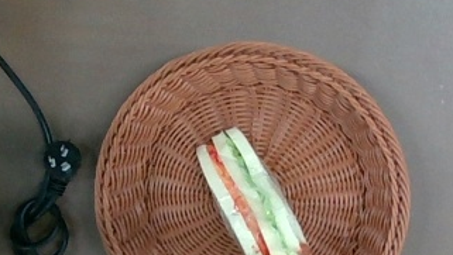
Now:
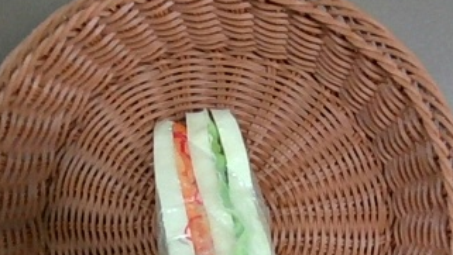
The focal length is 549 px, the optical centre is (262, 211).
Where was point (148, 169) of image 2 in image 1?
[201, 175]
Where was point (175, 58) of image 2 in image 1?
[193, 104]
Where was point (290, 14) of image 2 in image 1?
[251, 63]
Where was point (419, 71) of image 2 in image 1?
[335, 71]
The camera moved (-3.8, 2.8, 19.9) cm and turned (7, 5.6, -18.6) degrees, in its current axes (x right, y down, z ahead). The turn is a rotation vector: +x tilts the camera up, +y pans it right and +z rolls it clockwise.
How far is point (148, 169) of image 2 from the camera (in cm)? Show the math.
In image 1: (201, 175)
Lens distortion: small
Corrected for the turn = (201, 175) rotated by (-7, -5.6, 18.6) degrees = (151, 214)
Parallax in y = 214 − 169 = 45 px
Pixels from centre = 214 − 211 = 3 px
Depth = (focal length × move down − pixels from centre × move ahead) / parallax = (549 × 2.8 − 3 × 19.9) / 45 = (1537.2 − 59.7) / 45 = 1477.5 / 45 = 32.8 cm
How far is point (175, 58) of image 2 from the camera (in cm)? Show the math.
In image 1: (193, 104)
Lens distortion: small
Corrected for the turn = (193, 104) rotated by (-7, -5.6, 18.6) degrees = (167, 145)
Parallax in y = 145 − 58 = 87 px
Pixels from centre = 145 − 211 = -66 px
Depth = (focal length × move down − pixels from centre × move ahead) / parallax = (549 × 2.8 − (-66) × 19.9) / 87 = (1537.2 − (-1313.4)) / 87 = 2850.6 / 87 = 32.8 cm
